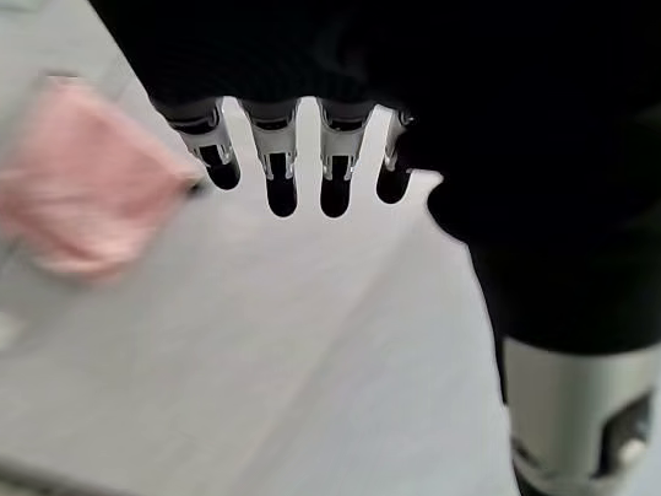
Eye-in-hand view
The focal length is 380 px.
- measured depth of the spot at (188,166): 893 millimeters
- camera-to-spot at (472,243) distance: 76 millimeters
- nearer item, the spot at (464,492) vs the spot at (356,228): the spot at (464,492)
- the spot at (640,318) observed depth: 67 millimeters
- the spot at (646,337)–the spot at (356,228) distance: 1038 millimeters
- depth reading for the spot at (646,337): 69 millimeters
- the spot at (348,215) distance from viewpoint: 1083 millimeters
